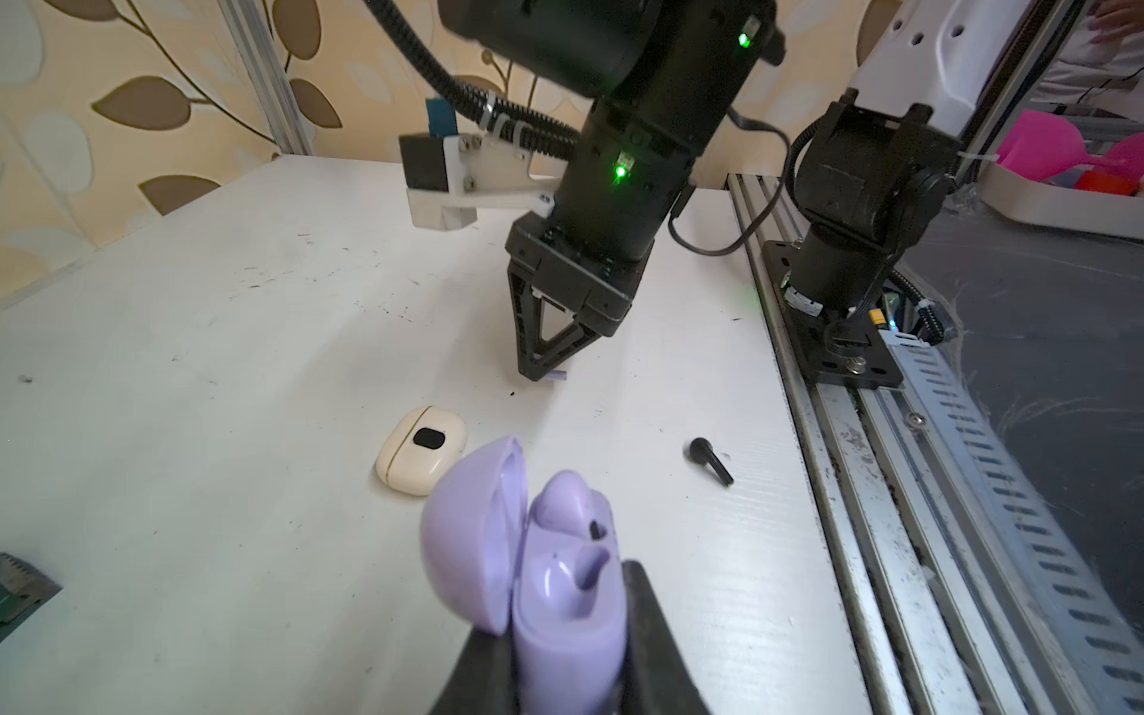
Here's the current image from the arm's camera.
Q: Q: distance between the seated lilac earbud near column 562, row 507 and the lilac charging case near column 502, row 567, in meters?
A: That's roughly 0.020 meters.
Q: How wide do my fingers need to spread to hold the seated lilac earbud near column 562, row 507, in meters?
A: It's about 0.012 meters across.
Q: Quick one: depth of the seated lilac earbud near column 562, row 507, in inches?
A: The seated lilac earbud near column 562, row 507 sits about 3.5 inches away.
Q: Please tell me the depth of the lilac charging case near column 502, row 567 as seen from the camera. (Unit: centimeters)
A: The camera is 7.4 centimeters from the lilac charging case near column 502, row 567.
